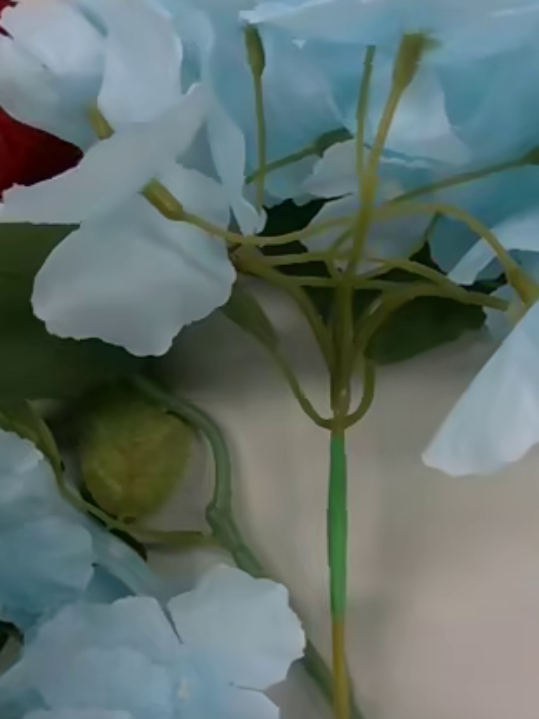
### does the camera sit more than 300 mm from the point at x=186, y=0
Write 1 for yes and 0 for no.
0

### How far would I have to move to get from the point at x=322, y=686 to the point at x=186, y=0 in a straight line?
173 mm

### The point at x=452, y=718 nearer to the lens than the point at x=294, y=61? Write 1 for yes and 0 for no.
0

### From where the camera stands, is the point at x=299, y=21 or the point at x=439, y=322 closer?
the point at x=299, y=21

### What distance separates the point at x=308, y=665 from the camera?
192 mm

